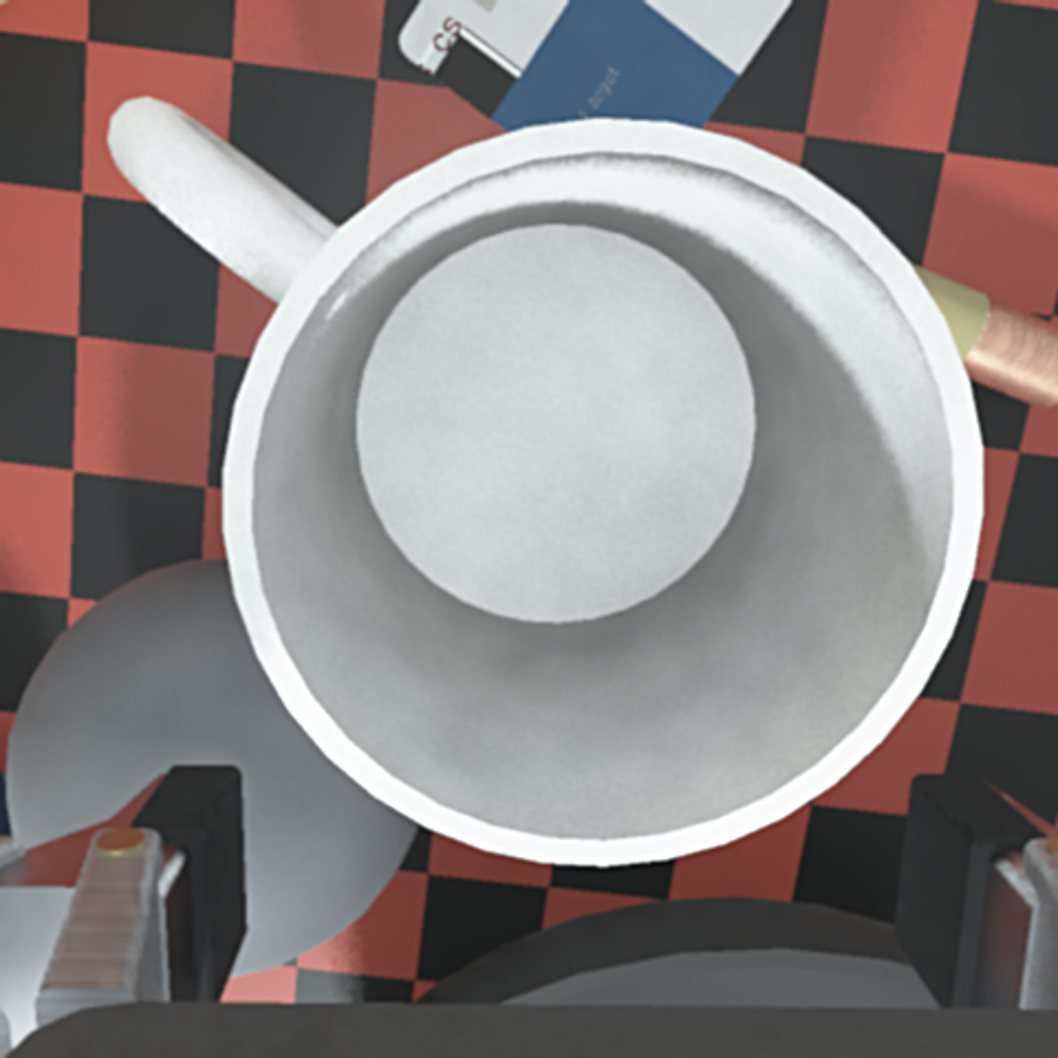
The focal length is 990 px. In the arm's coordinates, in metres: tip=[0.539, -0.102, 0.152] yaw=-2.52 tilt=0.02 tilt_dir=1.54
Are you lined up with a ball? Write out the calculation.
Ball: at (199, 706)
Going straight down, the gripper lands at: (543, 641)
Error right in the picture ~ -0.052 m
Error up in the picture ~ 0.010 m (measured parallel to the ground, though from here the point appears below the landing spot)
Picture right, in the arm's axes = (cos(yaw), sin(yaw)) = (cos(-2.52), sin(-2.52)) = (-0.813, -0.582)
Picture up, in the arm's axes = (-sin(yaw), cos(yaw)) = (0.582, -0.813)
Move = error right * picture right + error up * picture up = -0.052 * (-0.813, -0.582) + 0.010 * (0.582, -0.813) = (0.048, 0.022) m
Target = tip + move = (0.539, -0.102) + (0.048, 0.022) = (0.587, -0.080) m
Length of the move = sqrt(0.048**2 + 0.022**2) = 0.053 m
Lined up (within 0.02 m)? 0.053 >= 0.02, so no
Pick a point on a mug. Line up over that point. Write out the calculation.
Mug: at (585, 477)
Going straight down, the gripper lands at: (543, 641)
Error right in the picture ~ 0.006 m
Error up in the picture ~ 0.035 m
Picture right, in the arm's axes = (cos(yaw), sin(yaw)) = (cos(-2.52), sin(-2.52)) = (-0.813, -0.582)
Picture up, in the arm's axes = (-sin(yaw), cos(yaw)) = (0.582, -0.813)
Move = error right * picture right + error up * picture up = 0.006 * (-0.813, -0.582) + 0.035 * (0.582, -0.813) = (0.015, -0.032) m
Target = tip + move = (0.539, -0.102) + (0.015, -0.032) = (0.554, -0.134) m
Length of the move = sqrt(0.015**2 + (-0.032)**2) = 0.035 m
Lined up before moving (within 0.02 m)? 0.035 >= 0.02, so no
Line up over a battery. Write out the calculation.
Battery: at (1008, 344)
Going straight down, the gripper lands at: (543, 641)
Error right in the picture ~ 0.079 m
Error up in the picture ~ 0.061 m
Picture right, in the arm's axes = (cos(yaw), sin(yaw)) = (cos(-2.52), sin(-2.52)) = (-0.813, -0.582)
Picture up, in the arm's axes = (-sin(yaw), cos(yaw)) = (0.582, -0.813)
Move = error right * picture right + error up * picture up = 0.079 * (-0.813, -0.582) + 0.061 * (0.582, -0.813) = (-0.029, -0.096) m
Target = tip + move = (0.539, -0.102) + (-0.029, -0.096) = (0.510, -0.198) m
Length of the move = sqrt((-0.029)**2 + (-0.096)**2) = 0.100 m
Lined up before moving (within 0.02 m)? 0.100 >= 0.02, so no
